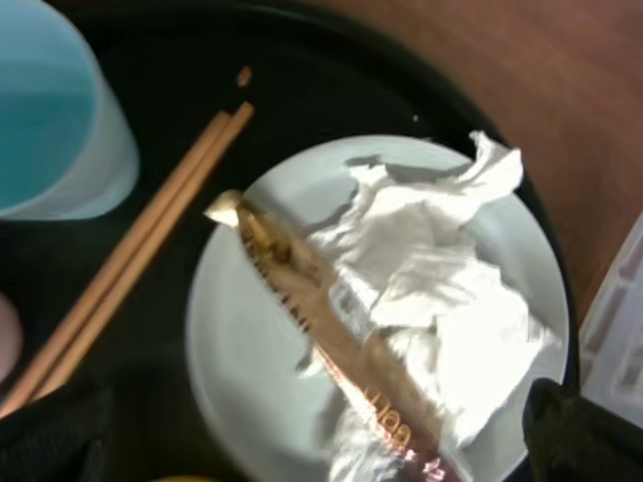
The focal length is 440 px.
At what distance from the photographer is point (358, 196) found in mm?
229

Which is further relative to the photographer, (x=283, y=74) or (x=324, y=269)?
(x=283, y=74)

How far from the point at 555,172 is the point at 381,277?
13.9 centimetres

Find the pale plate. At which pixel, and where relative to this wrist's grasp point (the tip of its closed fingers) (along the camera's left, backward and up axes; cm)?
[231, 362], offset (4.4, -12.2, -2.6)

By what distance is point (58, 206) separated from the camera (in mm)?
157

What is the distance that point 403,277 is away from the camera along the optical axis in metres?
0.190

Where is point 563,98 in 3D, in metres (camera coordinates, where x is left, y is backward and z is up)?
(-0.148, -0.266, 0.087)

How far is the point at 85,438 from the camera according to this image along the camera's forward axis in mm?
84

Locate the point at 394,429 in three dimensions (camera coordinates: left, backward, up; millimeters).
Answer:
(-32, -193, -83)

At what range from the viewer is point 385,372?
202mm

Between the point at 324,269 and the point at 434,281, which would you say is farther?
the point at 324,269

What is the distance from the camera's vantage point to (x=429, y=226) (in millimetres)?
220

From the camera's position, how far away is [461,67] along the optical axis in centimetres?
25.9

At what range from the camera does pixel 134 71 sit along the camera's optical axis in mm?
228

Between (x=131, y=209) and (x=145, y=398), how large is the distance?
95 mm

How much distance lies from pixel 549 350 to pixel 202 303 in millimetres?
173

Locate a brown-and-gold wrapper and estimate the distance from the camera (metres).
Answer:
(326, 340), 0.191 metres

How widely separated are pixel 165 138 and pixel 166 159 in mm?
12

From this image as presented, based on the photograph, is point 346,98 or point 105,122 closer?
point 105,122

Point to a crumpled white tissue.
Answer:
(446, 289)
